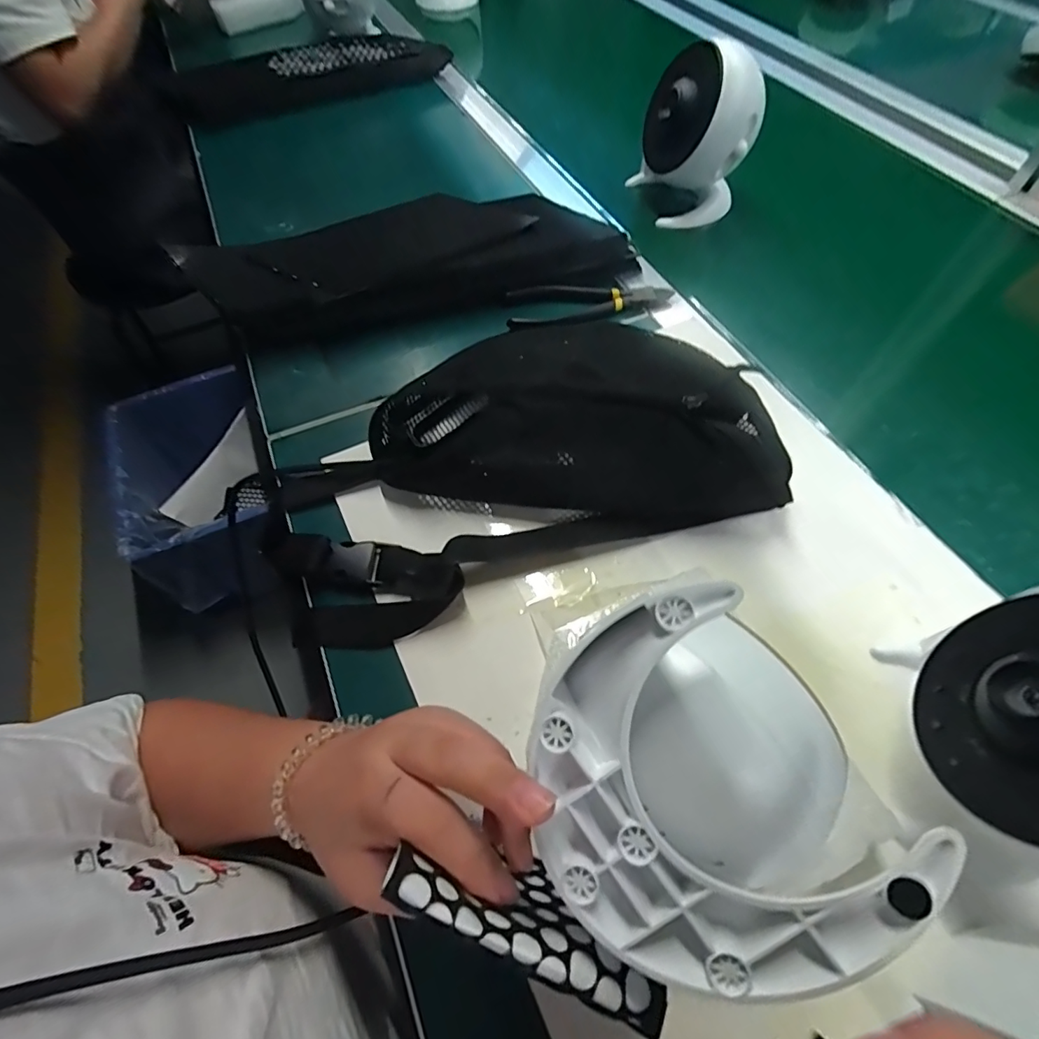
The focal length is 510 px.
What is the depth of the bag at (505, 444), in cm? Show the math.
Edges: (267, 556), (749, 386)
Real size ≈ 35.9 cm
Size in pixels = √((749 − 267)² + (556 − 386)²) = 511 px
Distance = focal length × real size ÷ size in pixels = 510 × 35.9 ÷ 511 = 35.8 cm
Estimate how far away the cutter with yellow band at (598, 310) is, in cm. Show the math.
Edges: (509, 319), (669, 300)
Real size ≈ 14.8 cm
Size in pixels = √((669 − 509)² + (319 − 300)²) = 161 px
Distance = focal length × real size ÷ size in pixels = 510 × 14.8 ÷ 161 = 46.9 cm
